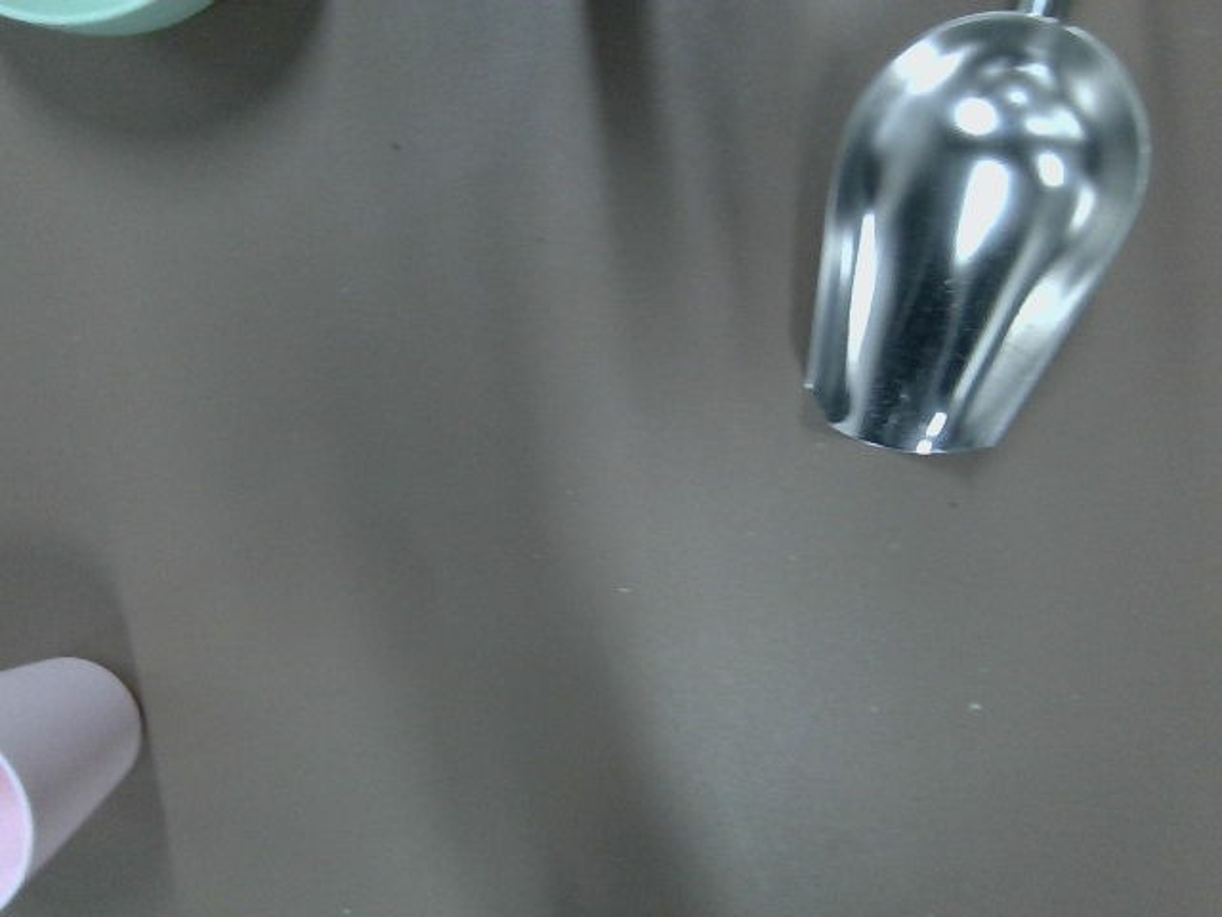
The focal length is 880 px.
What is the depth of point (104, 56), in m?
0.338
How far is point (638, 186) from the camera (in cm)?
33.2
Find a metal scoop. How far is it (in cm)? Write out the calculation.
Location: (990, 176)
Edge pixels: (842, 153), (1089, 296)
Size in pixels = sqrt((1089 - 842)^2 + (296 - 153)^2) = 285 px
Physical size ≈ 9.9 cm
Distance from the camera = focal length * physical size / size in pixels = 880 * 9.9 / 285 = 30.6 cm
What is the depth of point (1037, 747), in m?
0.344
